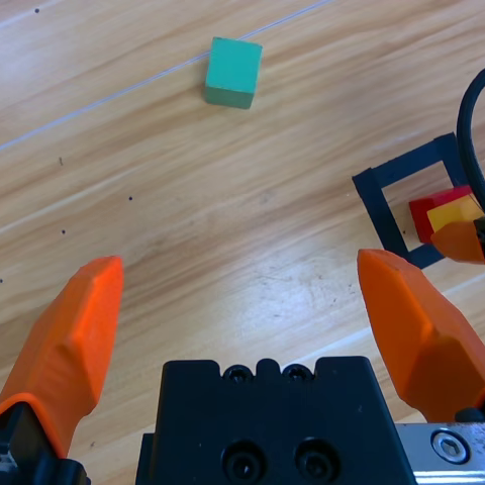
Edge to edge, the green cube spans 39 mm.
